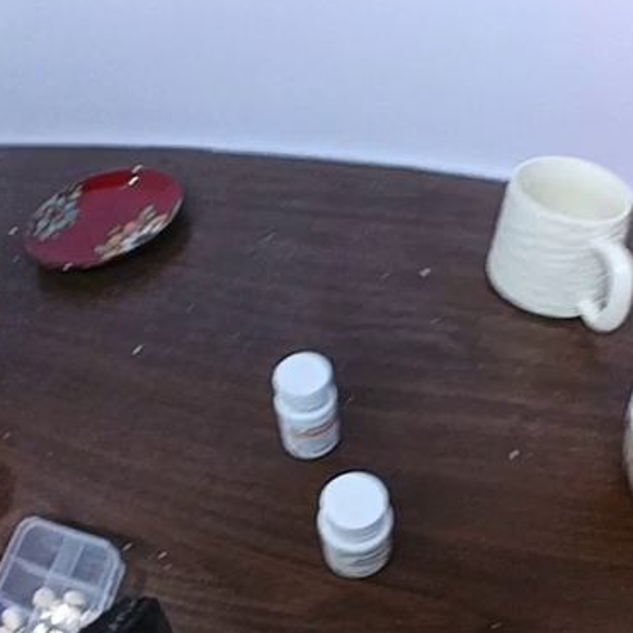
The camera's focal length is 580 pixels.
If you stood behind the camera looking the way it points, which hand would be on the side of the red dish @ x=96, y=220: left or right? -> left
Suppose the robot wants the red dish @ x=96, y=220 to leave its view as fast as possible. Should it rotate the camera left or right? -> right
